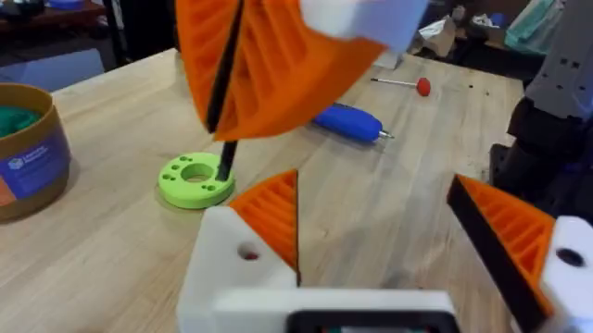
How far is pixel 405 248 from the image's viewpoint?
1.218ft

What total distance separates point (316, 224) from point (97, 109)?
408mm

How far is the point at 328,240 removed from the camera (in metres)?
0.370

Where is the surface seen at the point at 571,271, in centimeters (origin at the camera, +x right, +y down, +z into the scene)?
(10.7, 3.9, 13.0)

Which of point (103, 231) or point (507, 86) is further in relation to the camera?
point (507, 86)

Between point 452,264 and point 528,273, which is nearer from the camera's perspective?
point 528,273

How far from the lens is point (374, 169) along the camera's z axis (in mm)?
483

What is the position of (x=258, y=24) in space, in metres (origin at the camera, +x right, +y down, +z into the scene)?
(-0.012, -0.049, 0.113)

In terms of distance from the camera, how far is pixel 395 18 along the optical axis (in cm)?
9.0

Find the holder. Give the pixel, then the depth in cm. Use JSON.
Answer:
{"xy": [170, 191], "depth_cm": 38.0}

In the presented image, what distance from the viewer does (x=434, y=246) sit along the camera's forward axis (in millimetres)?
378

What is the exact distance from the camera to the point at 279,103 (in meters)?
0.112

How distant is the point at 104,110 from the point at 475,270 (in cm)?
56.7

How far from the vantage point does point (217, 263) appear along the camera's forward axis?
0.102m

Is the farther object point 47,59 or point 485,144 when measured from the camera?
point 47,59

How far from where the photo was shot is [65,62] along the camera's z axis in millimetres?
1328

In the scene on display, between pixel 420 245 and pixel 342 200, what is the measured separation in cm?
10.4

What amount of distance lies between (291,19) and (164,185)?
0.325 m
